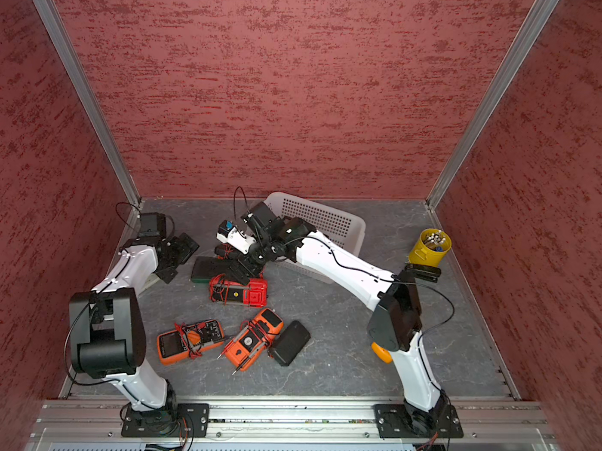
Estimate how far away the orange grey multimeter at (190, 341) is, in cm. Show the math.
Edges: (157, 350), (223, 332)
True size ≈ 17.6 cm
Size in the image = sqrt((223 - 157)^2 + (350 - 332)^2) = 68 px
Focal length ≈ 310 px
Depth = focal length * true size / size in the image = 310 * 17.6 / 68 = 80.2 cm
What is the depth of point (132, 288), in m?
0.497
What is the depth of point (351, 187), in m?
1.226
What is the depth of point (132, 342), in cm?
47.1
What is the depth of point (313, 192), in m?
1.250
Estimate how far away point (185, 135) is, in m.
1.045
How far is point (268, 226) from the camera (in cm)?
66.9
